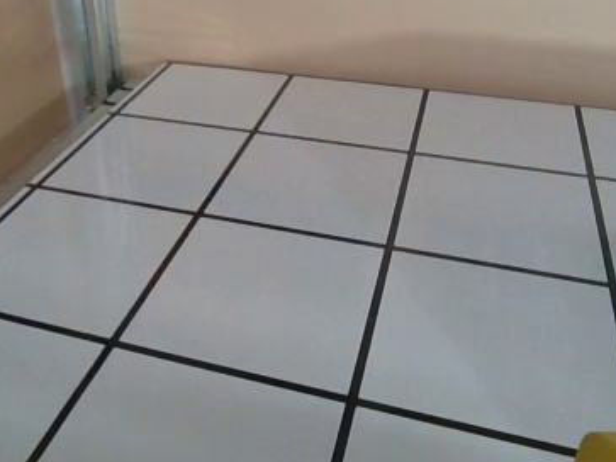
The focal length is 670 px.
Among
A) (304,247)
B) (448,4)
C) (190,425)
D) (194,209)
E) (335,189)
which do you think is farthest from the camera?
(448,4)

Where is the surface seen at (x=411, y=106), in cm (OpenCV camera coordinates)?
(7.0, -8.6, 47.1)

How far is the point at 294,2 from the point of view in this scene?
489 millimetres

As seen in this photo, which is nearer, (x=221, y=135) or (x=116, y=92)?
(x=221, y=135)

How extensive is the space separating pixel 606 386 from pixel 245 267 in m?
0.155

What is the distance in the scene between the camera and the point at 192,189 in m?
0.372

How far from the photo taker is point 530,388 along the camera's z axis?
265mm

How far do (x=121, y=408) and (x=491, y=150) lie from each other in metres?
0.278

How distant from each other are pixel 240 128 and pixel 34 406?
24.4cm

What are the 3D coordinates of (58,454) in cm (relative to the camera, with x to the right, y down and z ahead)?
(-8.7, 7.8, 22.5)

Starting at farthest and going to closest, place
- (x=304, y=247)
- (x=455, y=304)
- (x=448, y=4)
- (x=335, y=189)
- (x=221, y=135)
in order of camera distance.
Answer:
(x=448, y=4) → (x=221, y=135) → (x=335, y=189) → (x=304, y=247) → (x=455, y=304)

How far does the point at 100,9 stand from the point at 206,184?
223 millimetres

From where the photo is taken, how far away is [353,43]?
49.6 cm

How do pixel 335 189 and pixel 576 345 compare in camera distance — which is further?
pixel 335 189

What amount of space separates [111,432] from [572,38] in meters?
0.389

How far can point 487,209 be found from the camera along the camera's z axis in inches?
14.41

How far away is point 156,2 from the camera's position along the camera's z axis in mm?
511

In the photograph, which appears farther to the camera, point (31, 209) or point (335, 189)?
point (335, 189)

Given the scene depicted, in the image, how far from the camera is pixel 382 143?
42.5cm

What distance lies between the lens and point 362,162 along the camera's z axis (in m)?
0.403

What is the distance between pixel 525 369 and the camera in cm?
27.3

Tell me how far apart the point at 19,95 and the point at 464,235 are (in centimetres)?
31.8

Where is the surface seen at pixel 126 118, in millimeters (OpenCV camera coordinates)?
(-123, -77, 444)
